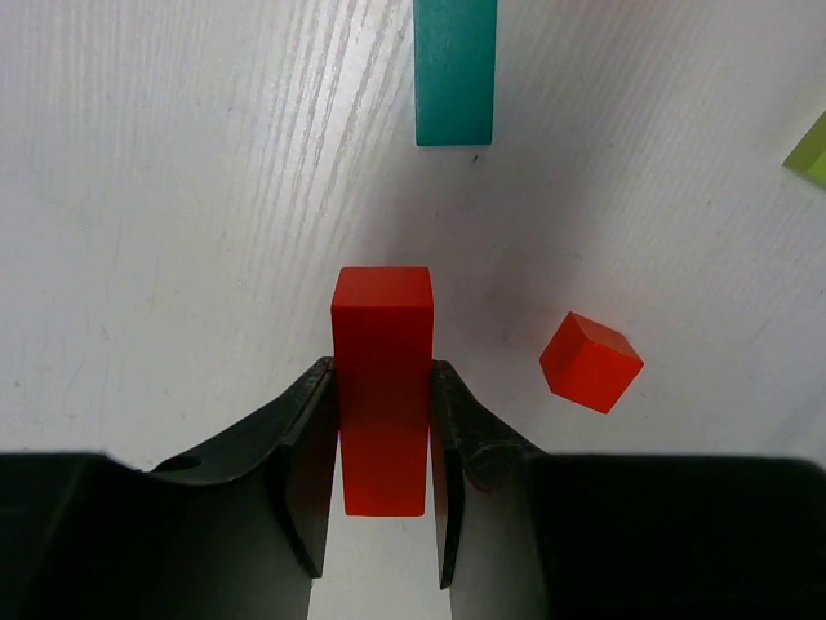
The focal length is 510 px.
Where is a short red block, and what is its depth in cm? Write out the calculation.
Pixel: (589, 362)
Endpoints: (552, 341), (626, 388)
Apparent size = sqrt((626 - 552)**2 + (388 - 341)**2) = 88 px
Physical size ~ 3.2 cm
Distance from the camera = focal length * physical size / apparent size = 510 * 3.2 / 88 = 18.5 cm
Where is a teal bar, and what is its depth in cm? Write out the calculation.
Pixel: (454, 31)
Endpoints: (414, 72), (493, 72)
Apparent size = 493 - 414 = 79 px
Physical size ~ 2.5 cm
Distance from the camera = focal length * physical size / apparent size = 510 * 2.5 / 79 = 16.1 cm
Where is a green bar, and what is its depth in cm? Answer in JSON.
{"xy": [807, 160], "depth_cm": 16.8}
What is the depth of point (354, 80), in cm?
17.0
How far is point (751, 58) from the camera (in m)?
0.162
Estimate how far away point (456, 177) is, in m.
0.182
